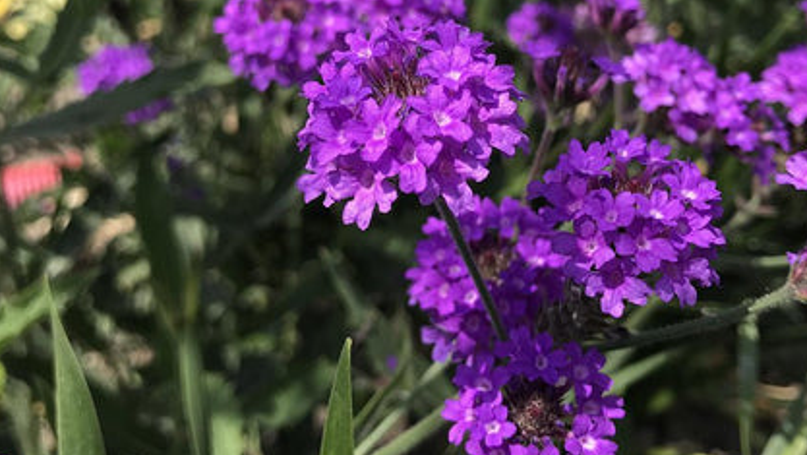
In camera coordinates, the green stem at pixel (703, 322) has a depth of 13.1 inches.
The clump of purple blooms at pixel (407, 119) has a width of 2.0 inches.
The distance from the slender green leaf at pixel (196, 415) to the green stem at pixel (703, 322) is 5.8 inches.
